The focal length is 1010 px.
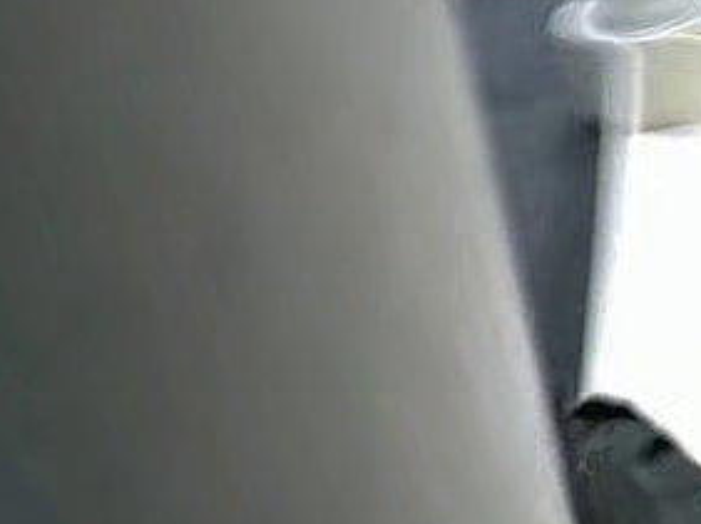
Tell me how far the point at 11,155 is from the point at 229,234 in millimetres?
10

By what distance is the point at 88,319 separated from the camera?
42 millimetres

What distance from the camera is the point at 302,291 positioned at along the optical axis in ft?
0.155

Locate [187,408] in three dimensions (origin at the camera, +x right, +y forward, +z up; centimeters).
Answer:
(-0.7, 4.5, -0.7)

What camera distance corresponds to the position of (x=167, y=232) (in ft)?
0.140

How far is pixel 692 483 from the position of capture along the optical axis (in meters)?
0.077

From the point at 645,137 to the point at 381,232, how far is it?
13.87 inches

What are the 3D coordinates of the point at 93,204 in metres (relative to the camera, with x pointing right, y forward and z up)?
(-0.011, 0.041, 0.002)

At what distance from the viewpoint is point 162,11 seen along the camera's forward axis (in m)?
0.041

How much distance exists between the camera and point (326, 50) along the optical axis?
46 millimetres

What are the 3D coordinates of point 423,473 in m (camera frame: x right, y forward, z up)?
(0.004, 0.055, -0.012)

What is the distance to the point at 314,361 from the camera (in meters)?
0.049

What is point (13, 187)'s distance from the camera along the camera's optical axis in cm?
3.9

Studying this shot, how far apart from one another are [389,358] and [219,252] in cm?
1.2

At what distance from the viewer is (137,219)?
0.137 ft
